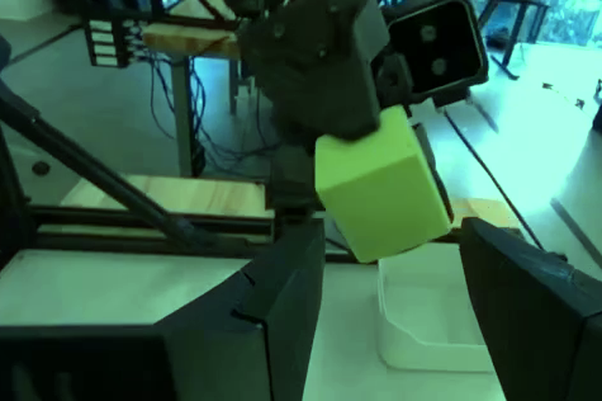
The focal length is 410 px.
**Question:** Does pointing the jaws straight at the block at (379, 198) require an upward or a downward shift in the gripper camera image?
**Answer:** up

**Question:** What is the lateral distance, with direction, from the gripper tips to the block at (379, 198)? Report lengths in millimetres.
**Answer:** left by 6

